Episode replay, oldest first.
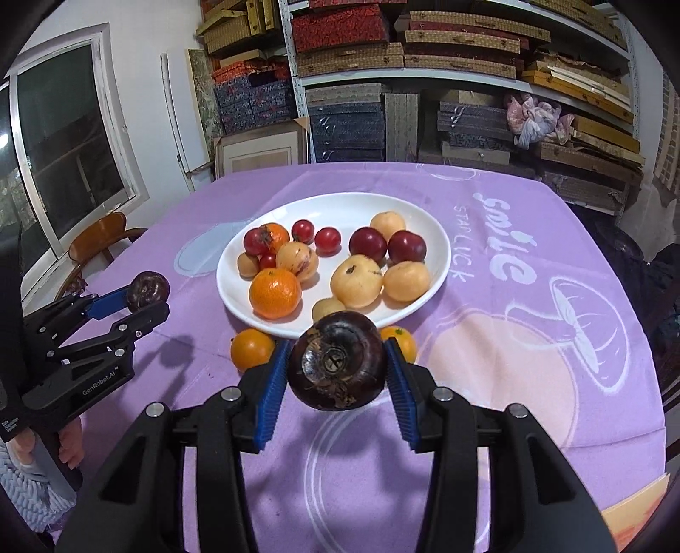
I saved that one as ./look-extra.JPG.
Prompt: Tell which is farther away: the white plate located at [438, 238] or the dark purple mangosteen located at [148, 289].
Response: The white plate.

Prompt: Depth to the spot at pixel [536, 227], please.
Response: 32.3 cm.

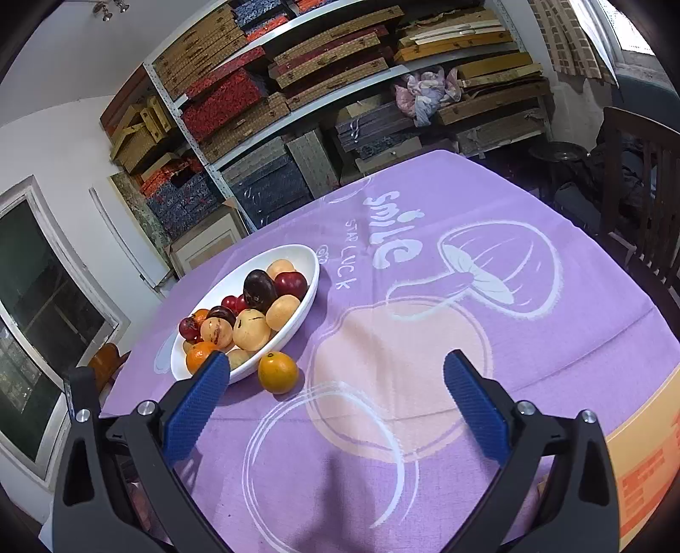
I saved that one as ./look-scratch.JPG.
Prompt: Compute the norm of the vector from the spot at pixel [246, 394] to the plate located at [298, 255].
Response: 20.7 cm.

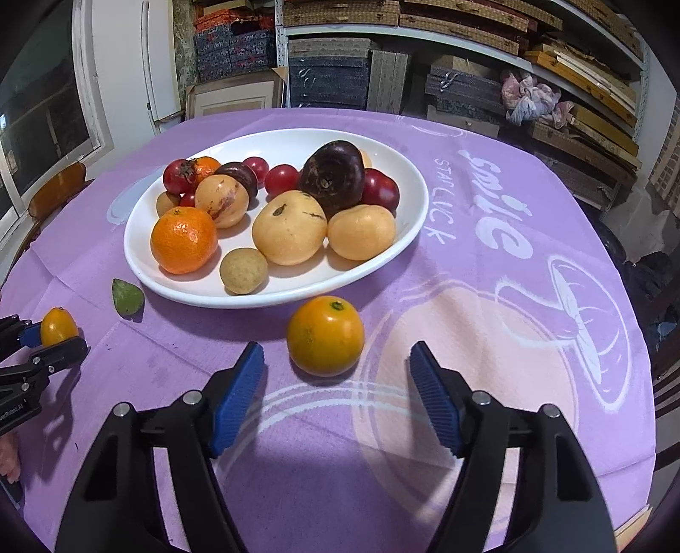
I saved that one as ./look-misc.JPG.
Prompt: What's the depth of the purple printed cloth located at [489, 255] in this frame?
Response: 19.2 cm.

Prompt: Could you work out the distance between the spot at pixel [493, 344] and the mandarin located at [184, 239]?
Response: 20.3 cm.

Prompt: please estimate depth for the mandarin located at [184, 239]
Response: 14.0 cm.

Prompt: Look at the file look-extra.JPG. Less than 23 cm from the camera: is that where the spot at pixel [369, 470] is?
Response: Yes.

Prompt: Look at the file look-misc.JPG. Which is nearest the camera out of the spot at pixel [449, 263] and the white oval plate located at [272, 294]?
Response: The white oval plate located at [272, 294].

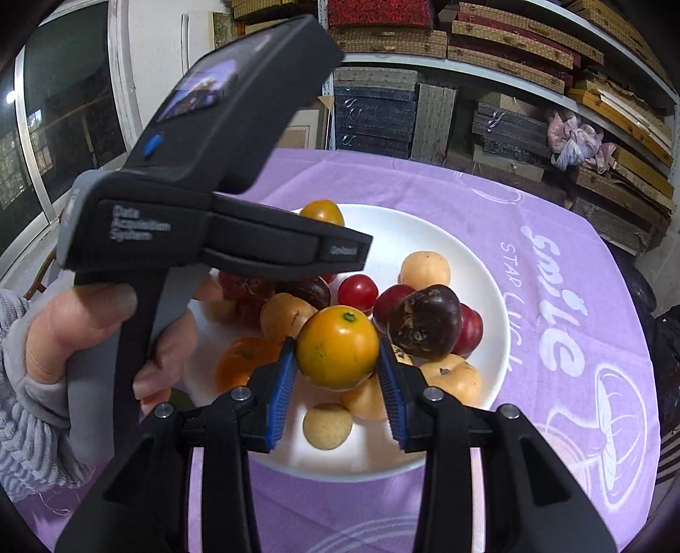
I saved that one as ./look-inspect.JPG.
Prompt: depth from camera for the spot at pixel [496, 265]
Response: 26.1 cm.

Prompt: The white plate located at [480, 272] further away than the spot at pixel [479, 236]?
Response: No.

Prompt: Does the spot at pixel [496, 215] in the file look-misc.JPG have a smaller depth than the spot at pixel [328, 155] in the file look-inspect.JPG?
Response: Yes.

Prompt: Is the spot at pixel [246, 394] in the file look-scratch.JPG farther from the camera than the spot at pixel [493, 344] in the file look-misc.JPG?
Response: Yes.

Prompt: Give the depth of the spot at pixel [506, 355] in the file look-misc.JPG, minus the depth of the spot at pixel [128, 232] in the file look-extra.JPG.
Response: -68.2 cm.

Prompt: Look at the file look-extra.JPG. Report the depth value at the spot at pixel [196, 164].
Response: 133.6 cm.

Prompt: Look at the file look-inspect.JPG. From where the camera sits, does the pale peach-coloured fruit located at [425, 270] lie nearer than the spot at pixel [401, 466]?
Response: No.

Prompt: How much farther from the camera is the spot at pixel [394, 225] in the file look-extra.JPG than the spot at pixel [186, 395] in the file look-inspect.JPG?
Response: 13.1 cm.

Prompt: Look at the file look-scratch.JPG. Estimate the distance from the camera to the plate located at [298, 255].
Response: 37.7 cm.

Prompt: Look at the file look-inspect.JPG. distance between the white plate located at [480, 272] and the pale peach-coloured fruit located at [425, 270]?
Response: 5.4 cm.

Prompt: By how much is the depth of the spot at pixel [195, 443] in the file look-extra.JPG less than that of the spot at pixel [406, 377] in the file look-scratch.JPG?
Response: 12.4 cm.

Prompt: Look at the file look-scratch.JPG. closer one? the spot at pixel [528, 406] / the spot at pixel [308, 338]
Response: The spot at pixel [528, 406].

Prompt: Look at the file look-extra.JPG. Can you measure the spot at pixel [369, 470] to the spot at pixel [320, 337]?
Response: 10.9 cm.

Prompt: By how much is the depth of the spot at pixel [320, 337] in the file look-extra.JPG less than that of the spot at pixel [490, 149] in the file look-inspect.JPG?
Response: 76.8 cm.

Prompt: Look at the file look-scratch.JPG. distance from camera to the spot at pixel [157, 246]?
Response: 147.2 cm.

